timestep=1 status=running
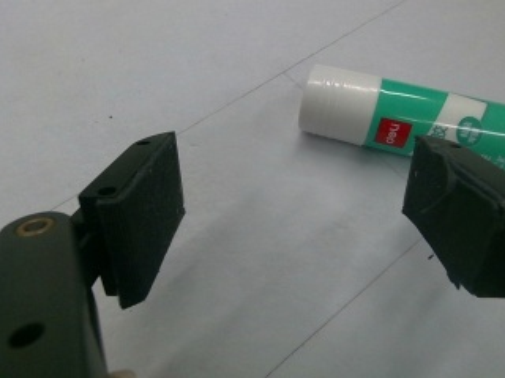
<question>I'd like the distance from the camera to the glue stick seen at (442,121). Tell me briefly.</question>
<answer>I'd say 4 in.</answer>
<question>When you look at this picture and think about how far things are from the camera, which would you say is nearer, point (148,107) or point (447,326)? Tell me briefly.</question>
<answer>Should be point (447,326).</answer>
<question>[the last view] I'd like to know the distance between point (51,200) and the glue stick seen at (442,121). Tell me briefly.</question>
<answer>Estimated: 6 in.</answer>
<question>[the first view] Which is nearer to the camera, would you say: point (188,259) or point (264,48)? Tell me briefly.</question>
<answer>Point (188,259), I think.</answer>
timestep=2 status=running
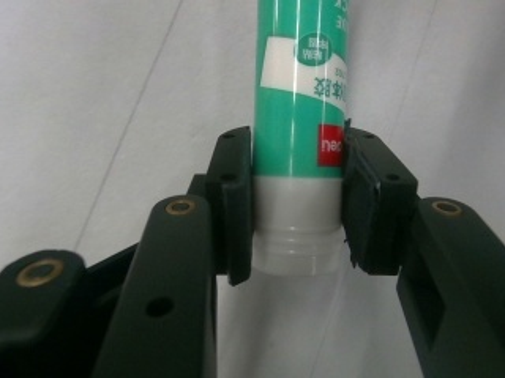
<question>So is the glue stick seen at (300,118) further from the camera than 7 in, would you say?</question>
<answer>No</answer>
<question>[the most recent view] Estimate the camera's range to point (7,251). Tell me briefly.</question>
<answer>Somewhere near 5 in.</answer>
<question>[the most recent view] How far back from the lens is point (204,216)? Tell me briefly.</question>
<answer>3 in.</answer>
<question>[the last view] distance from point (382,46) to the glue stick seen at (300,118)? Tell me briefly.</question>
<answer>About 3 in.</answer>
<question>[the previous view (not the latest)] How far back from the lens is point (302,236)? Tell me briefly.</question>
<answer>5 in or so.</answer>
